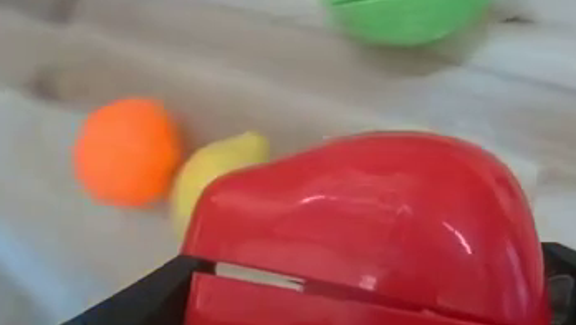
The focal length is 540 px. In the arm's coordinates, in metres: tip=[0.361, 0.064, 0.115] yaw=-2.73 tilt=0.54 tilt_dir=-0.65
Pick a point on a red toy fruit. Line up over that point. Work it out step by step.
Red toy fruit: at (369, 292)
Spot straight below the gripper: (376, 264)
Gap right in the image ≈ 0.005 m
Gap up in the image ≈ -0.002 m
Image right, in the arm's axes = (cos(yaw), sin(yaw)) = (cos(-2.73), sin(-2.73)) = (-0.916, -0.400)
Image up, in the arm's axes = (-sin(yaw), cos(yaw)) = (0.400, -0.916)
Move = gap right * image right + gap up * image up = 0.005 * (-0.916, -0.400) + (-0.002) * (0.400, -0.916) = (-0.005, 0.000) m
New position = tip + move = (0.361, 0.064) + (-0.005, 0.000) = (0.356, 0.064) m
Distance to move = sqrt((-0.005)^2 + 0.000^2) = 0.005 m
Lined up before moving (within 0.02 m)? 0.005 < 0.02, so yes
